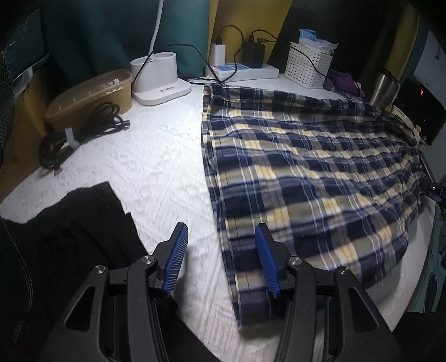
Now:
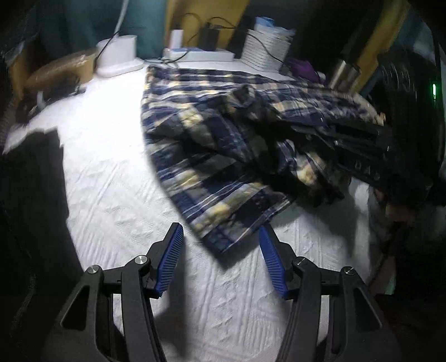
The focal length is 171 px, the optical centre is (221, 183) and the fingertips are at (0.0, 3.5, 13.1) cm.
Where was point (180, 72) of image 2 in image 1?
[241, 96]
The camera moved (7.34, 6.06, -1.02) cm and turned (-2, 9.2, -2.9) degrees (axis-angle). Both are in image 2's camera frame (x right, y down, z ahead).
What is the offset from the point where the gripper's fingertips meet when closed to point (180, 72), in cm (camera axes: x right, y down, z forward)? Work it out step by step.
Match in image 1: (241, 96)
Lens distortion: too large to triangulate
Estimated depth ~ 23.3 cm
Right of the camera ~ -6.8 cm
Down from the camera ~ -18.3 cm
From the fingertips = (right, down, depth) - fingertips = (-6.8, -18.3, 23.3) - (0.0, 3.5, 13.1) = (-6.8, -21.8, 10.2) cm
Between the fingers? no
